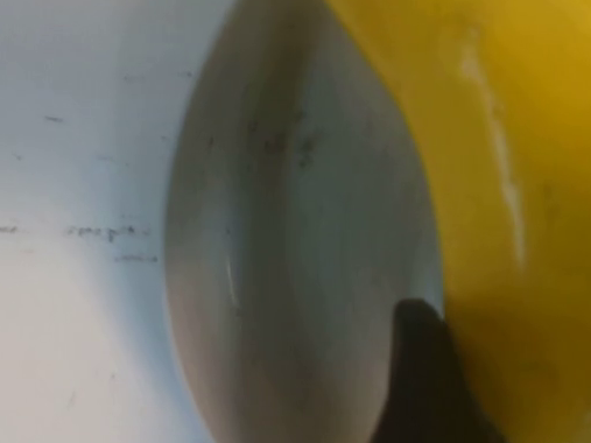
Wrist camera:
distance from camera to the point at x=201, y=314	18 cm
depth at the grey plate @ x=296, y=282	18 cm
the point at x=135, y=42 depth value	16 cm
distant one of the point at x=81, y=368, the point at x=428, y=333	the point at x=81, y=368
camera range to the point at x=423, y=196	18 cm
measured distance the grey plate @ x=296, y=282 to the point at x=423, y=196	4 cm
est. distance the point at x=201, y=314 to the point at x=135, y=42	7 cm
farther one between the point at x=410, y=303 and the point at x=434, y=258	the point at x=434, y=258
